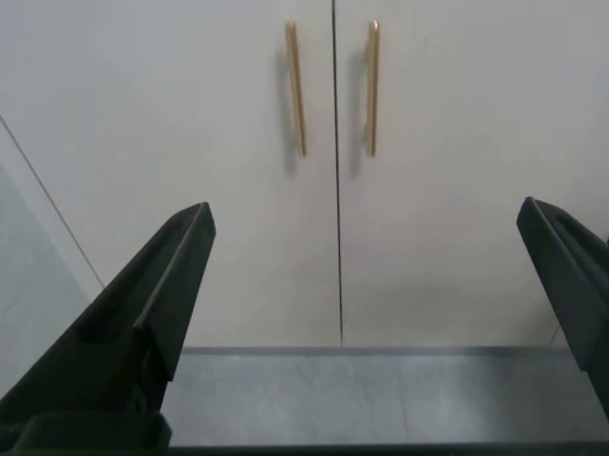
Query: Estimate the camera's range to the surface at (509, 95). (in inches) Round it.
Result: roughly 17 in
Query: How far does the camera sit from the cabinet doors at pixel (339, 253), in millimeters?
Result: roughly 599 mm
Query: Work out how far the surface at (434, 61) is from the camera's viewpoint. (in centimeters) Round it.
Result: roughly 41 cm
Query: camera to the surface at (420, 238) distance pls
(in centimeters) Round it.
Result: roughly 57 cm
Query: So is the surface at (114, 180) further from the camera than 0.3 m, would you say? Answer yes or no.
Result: yes
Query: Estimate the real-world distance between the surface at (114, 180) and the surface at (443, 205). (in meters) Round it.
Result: roughly 0.41 m
